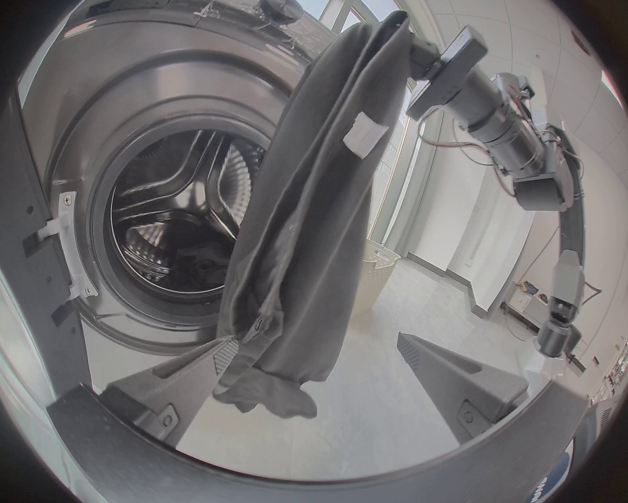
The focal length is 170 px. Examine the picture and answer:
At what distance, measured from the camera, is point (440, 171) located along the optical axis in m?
1.811

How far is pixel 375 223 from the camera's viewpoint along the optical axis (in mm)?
1916

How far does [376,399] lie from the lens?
0.449 meters

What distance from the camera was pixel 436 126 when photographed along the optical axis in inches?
60.54

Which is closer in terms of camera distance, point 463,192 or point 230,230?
point 230,230

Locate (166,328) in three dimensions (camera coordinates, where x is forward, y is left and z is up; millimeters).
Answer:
(201, 234, -124)

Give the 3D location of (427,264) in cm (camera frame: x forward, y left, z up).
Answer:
(216.9, -163.2, -21.0)

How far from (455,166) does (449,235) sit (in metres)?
0.938

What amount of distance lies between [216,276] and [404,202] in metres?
2.193

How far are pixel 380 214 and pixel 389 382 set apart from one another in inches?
68.18

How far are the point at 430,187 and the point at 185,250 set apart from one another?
2.609 metres

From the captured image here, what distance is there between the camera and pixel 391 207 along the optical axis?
186.1cm

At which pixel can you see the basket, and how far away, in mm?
(376, 275), 756 mm

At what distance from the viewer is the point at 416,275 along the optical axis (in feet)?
5.807

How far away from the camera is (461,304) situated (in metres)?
1.374

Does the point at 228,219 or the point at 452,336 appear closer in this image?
the point at 228,219

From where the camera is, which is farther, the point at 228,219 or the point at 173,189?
the point at 228,219

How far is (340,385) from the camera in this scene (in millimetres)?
483
